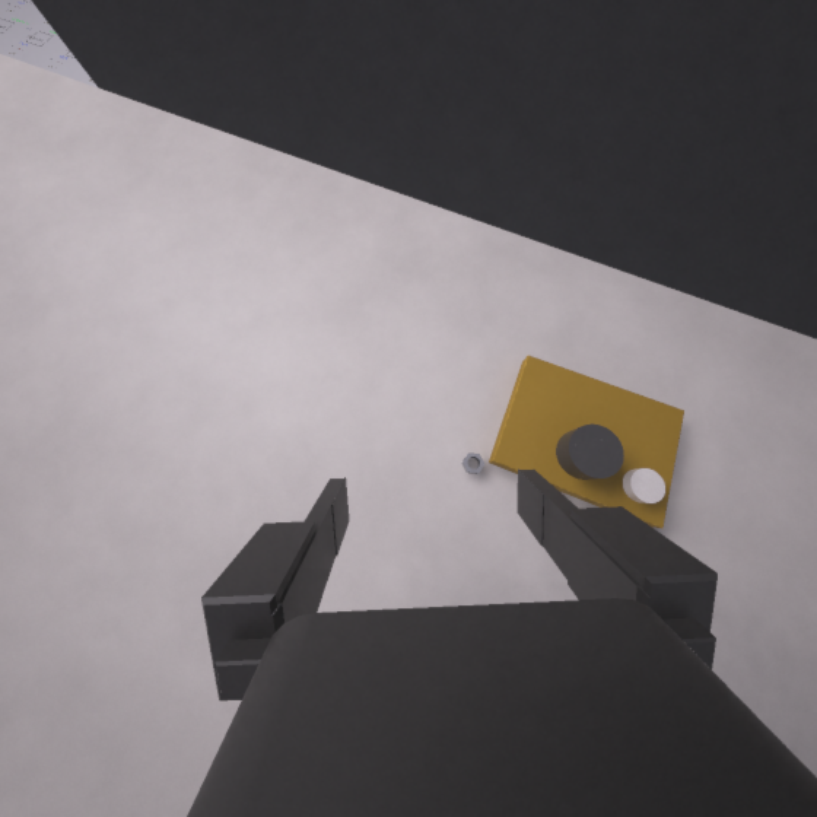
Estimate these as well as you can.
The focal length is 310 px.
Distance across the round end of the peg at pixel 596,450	0.03 meters
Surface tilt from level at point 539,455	0 deg
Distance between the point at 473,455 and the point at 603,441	0.08 meters
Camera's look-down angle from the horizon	75 deg
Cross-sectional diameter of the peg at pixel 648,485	0.02 meters
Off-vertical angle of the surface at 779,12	0 deg
